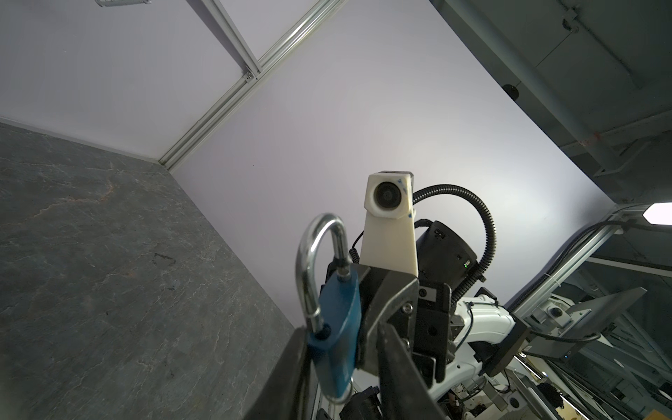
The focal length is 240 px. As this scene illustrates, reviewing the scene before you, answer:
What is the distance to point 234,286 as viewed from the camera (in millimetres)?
571

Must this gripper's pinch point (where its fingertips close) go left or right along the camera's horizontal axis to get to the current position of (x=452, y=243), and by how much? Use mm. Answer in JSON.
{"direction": "right", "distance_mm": 117}

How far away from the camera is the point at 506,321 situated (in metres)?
0.402

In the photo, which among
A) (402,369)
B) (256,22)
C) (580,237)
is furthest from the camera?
(580,237)

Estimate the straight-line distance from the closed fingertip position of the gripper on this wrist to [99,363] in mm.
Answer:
343

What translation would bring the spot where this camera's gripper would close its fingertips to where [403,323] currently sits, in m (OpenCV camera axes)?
(0.043, 0.021, 0.062)

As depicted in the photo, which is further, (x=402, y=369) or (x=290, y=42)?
(x=290, y=42)

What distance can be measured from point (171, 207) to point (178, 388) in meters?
0.404

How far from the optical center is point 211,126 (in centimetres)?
73.8

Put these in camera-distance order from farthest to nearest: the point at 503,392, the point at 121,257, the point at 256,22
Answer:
the point at 503,392 → the point at 256,22 → the point at 121,257

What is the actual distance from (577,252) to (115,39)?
3.920 ft

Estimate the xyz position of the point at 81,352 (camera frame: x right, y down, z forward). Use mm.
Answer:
(-287, 151, 261)

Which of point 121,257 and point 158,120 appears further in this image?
point 158,120

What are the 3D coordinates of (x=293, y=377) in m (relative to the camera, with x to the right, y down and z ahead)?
(-0.014, 0.048, 0.071)

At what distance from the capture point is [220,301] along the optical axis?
1.618 feet

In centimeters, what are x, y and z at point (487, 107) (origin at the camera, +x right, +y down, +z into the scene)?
(45.6, -28.8, 73.0)

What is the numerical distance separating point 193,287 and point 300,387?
1.578 feet

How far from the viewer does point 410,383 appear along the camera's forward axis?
6.3 cm

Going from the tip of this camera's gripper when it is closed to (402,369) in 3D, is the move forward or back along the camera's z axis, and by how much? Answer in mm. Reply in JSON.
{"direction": "back", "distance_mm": 27}

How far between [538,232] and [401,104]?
0.548 m

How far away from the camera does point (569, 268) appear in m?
0.677

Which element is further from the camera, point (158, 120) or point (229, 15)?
point (158, 120)

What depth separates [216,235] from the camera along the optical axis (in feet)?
2.202

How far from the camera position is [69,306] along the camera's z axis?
282 millimetres

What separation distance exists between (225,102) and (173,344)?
634 mm

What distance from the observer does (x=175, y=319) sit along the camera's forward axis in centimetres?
38.2

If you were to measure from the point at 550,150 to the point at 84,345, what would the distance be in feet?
3.536
